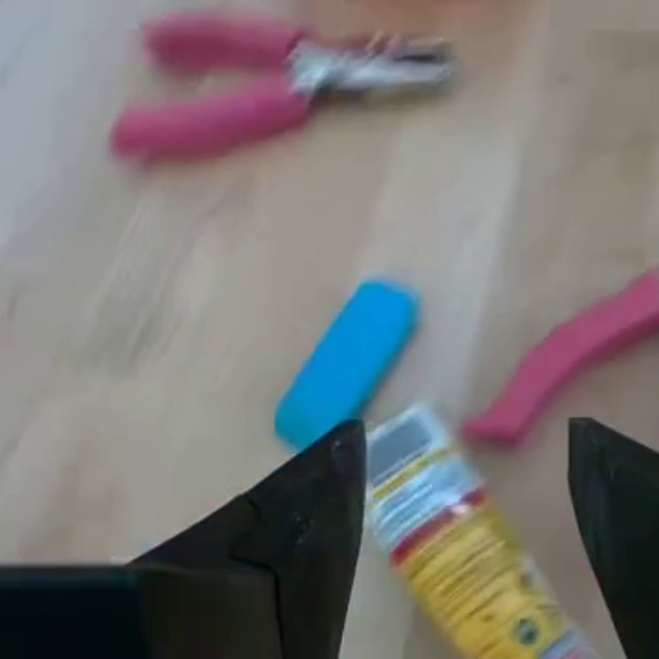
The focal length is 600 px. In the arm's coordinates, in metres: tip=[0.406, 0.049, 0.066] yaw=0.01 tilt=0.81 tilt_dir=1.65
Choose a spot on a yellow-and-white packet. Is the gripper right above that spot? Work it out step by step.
Yellow-and-white packet: pixel (462, 548)
Spot straight below the gripper: (462, 490)
Gap right in the picture ≈ 0.000 m
Gap up in the picture ≈ -0.014 m
Picture right, in the arm's axes = (cos(yaw), sin(yaw)) = (cos(0.01), sin(0.01)) = (1.000, 0.010)
Picture up, in the arm's axes = (-sin(yaw), cos(yaw)) = (-0.010, 1.000)
Move = gap right · picture right + gap up · picture up = 0.000 · (1.000, 0.010) + (-0.014) · (-0.010, 1.000) = (0.000, -0.014) m
Target = tip + move = (0.406, 0.049) + (0.000, -0.014) = (0.406, 0.035) m
Length of the move = √(0.000² + (-0.014)²) = 0.014 m
Lined up (within 0.02 m)? 0.014 < 0.02, so yes
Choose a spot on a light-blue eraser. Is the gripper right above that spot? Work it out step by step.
Light-blue eraser: pixel (348, 357)
Spot straight below the gripper: (462, 490)
Gap right in the picture ≈ -0.032 m
Gap up in the picture ≈ 0.041 m
Picture right, in the arm's axes = (cos(yaw), sin(yaw)) = (cos(0.01), sin(0.01)) = (1.000, 0.010)
Picture up, in the arm's axes = (-sin(yaw), cos(yaw)) = (-0.010, 1.000)
Move = gap right · picture right + gap up · picture up = -0.032 · (1.000, 0.010) + 0.041 · (-0.010, 1.000) = (-0.032, 0.041) m
Target = tip + move = (0.406, 0.049) + (-0.032, 0.041) = (0.374, 0.090) m
Length of the move = √((-0.032)² + 0.041²) = 0.052 m
Lined up (within 0.02 m)? 0.052 ≥ 0.02, so no
